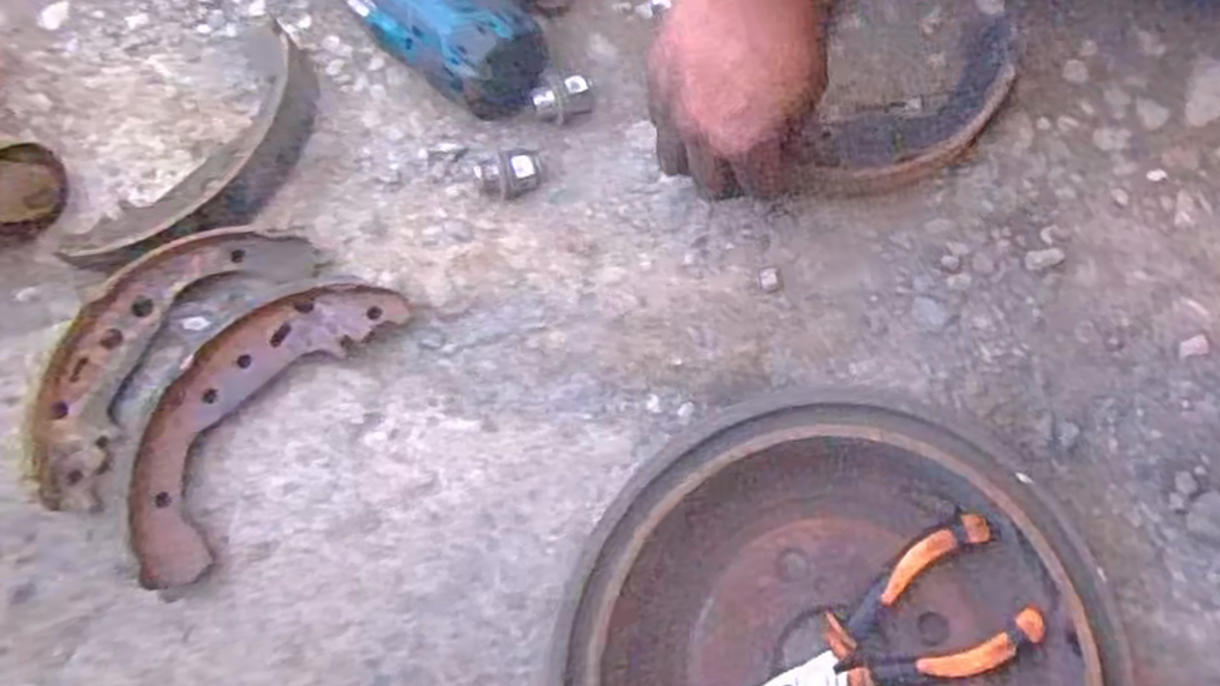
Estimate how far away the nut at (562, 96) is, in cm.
55.5
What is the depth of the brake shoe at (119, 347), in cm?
50.0
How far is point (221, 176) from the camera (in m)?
0.520
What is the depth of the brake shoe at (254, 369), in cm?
49.0
